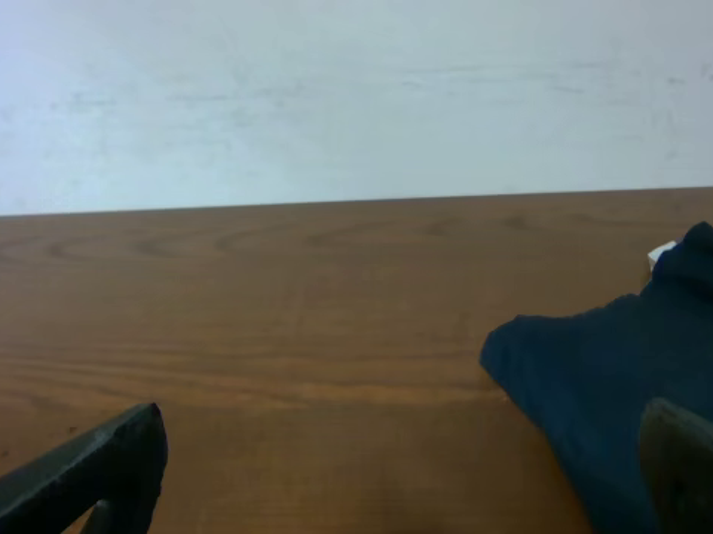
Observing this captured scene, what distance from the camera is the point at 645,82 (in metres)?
0.50

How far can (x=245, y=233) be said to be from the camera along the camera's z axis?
0.57m

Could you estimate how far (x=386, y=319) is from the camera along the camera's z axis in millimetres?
403

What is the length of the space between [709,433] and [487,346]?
265 millimetres

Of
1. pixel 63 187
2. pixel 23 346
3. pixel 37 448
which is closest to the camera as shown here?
pixel 37 448

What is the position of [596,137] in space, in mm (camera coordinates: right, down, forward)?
(281, -152, 539)

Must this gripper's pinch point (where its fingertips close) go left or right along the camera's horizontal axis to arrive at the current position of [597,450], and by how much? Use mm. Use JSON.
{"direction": "right", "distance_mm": 123}

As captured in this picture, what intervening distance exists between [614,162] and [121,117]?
23.46 inches

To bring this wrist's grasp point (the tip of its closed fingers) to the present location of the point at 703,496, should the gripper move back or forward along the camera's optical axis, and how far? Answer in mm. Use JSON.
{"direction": "back", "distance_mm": 21}

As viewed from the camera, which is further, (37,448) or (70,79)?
(70,79)

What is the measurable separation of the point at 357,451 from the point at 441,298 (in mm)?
169

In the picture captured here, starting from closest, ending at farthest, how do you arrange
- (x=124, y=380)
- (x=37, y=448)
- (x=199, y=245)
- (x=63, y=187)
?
(x=37, y=448) → (x=124, y=380) → (x=199, y=245) → (x=63, y=187)

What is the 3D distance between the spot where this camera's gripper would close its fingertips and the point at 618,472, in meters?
0.21

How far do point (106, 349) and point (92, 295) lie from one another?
0.325ft

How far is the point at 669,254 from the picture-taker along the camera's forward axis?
366mm

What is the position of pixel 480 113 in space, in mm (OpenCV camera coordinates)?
(143, -177, 543)

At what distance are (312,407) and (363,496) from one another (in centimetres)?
7.7

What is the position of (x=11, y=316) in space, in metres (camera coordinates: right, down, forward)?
(-0.319, 0.046, 0.473)

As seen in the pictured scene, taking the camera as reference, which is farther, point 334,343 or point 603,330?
point 334,343

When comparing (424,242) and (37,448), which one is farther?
(424,242)

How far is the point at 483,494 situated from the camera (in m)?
0.26

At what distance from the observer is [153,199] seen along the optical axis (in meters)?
0.65

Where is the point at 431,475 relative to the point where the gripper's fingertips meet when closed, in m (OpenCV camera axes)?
(0.035, 0.085, 0.179)

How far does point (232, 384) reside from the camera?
0.36 metres

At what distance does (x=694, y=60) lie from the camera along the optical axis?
485 millimetres

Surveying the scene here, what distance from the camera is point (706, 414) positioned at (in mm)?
259

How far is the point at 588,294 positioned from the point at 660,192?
0.26 meters
